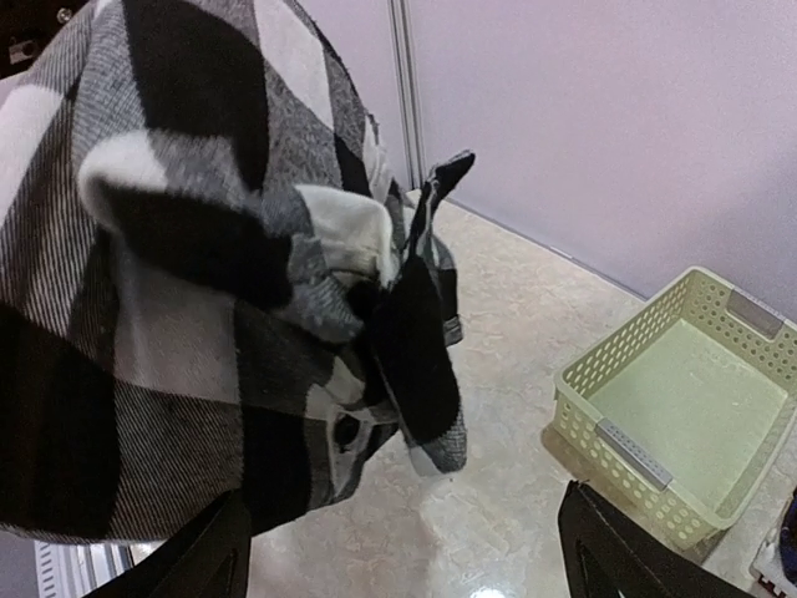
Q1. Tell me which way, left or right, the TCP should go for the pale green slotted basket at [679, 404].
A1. Confirmed: right.

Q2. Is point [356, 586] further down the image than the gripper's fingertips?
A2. Yep.

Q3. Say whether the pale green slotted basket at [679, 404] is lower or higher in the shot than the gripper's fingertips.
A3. The pale green slotted basket at [679, 404] is higher in the shot.

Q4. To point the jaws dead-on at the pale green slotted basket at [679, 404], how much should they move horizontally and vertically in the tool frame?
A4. It's 31.2 cm to the right and 18.7 cm down.

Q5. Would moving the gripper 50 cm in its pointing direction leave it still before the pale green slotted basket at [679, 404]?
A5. nope

